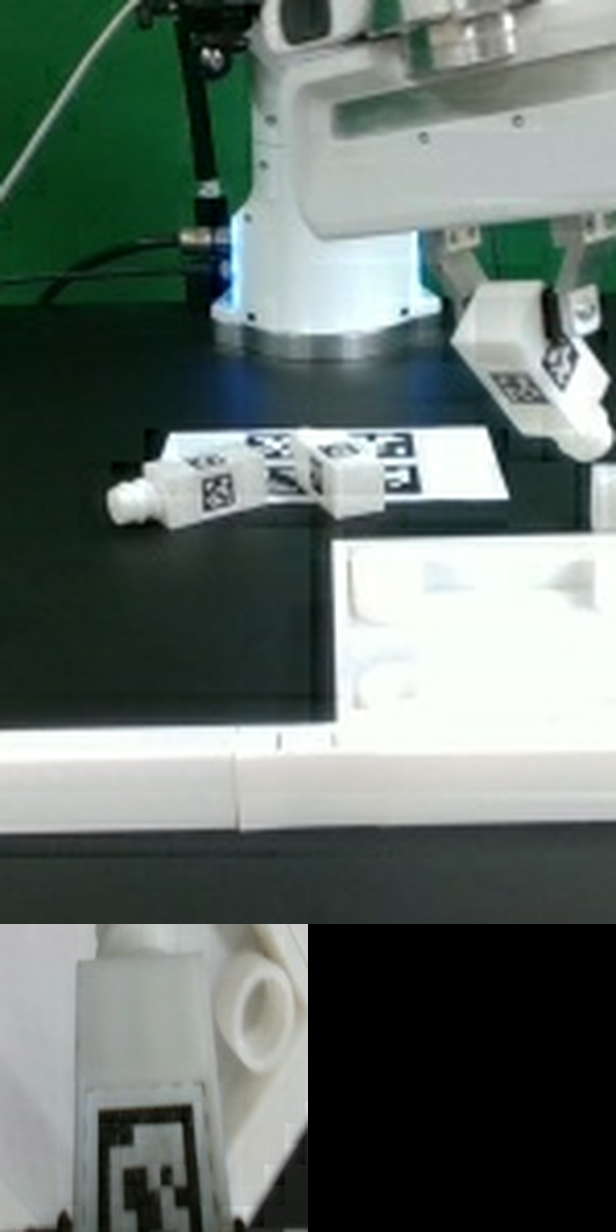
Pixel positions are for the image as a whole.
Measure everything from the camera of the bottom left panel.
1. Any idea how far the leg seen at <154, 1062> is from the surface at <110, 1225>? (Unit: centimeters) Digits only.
2
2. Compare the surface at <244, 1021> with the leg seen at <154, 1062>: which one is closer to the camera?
leg seen at <154, 1062>
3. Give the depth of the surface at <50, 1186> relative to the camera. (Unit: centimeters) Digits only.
23
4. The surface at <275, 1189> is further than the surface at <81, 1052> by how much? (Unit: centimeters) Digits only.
19
